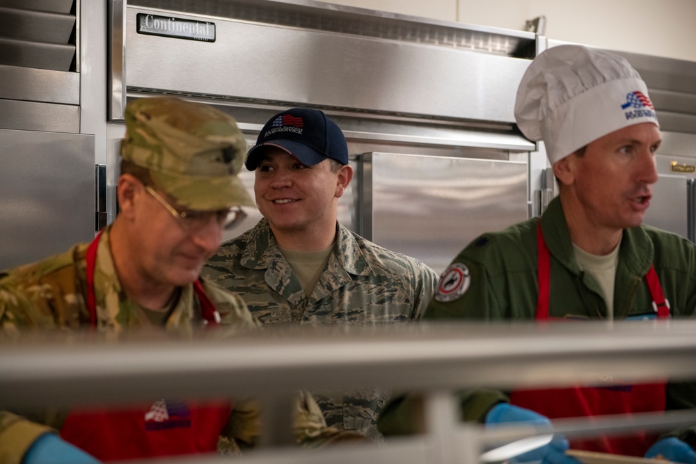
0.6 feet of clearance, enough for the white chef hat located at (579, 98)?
No

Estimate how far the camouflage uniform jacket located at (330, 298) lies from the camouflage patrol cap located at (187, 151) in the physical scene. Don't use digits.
Three feet

